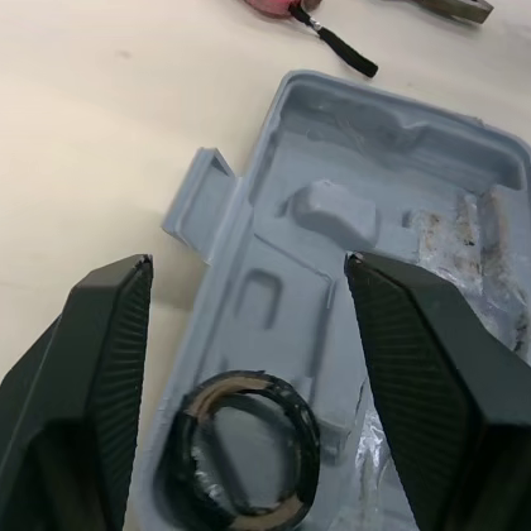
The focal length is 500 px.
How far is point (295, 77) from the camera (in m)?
0.227
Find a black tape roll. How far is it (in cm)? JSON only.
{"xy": [197, 508], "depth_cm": 13.2}
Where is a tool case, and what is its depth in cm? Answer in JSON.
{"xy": [358, 167], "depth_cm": 22.3}
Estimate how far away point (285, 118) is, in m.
0.230
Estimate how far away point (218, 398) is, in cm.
15.0
